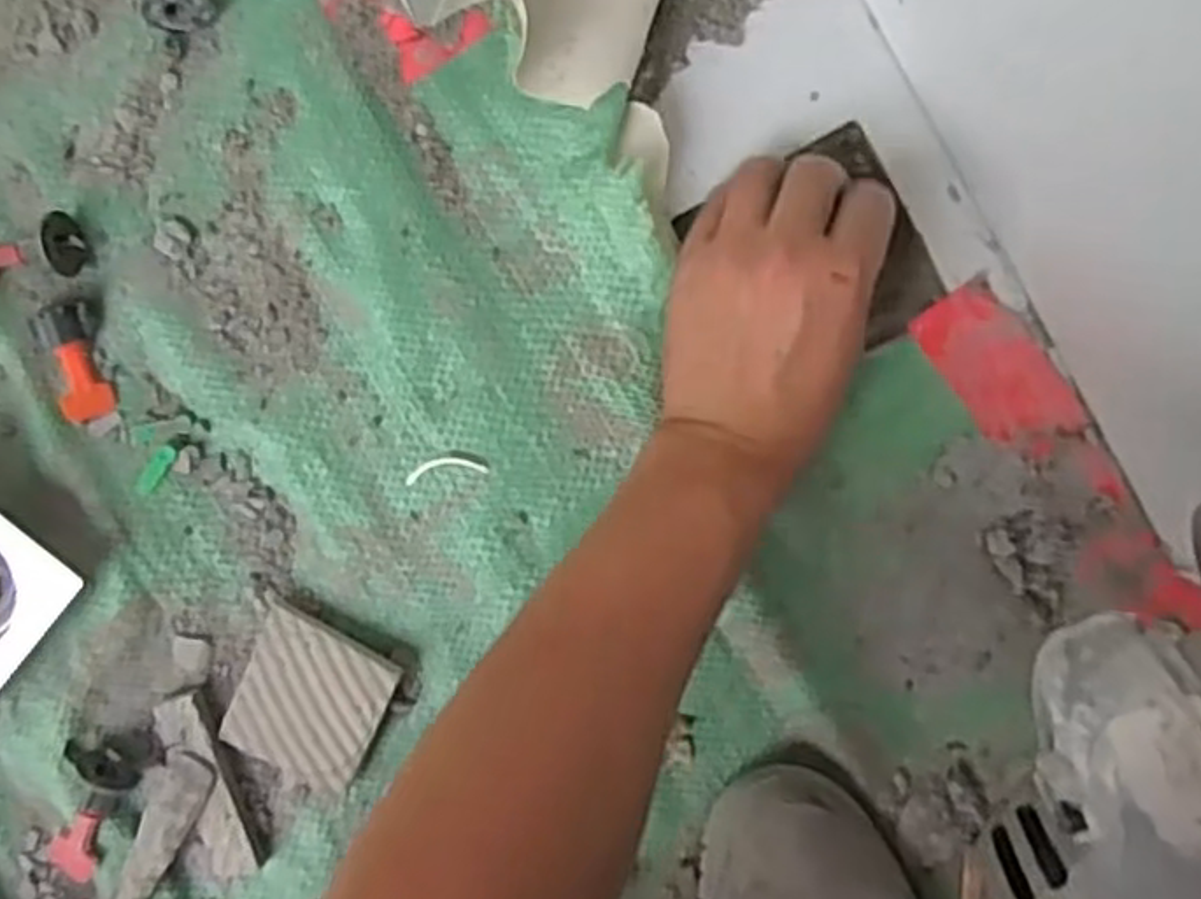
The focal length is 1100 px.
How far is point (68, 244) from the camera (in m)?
0.509
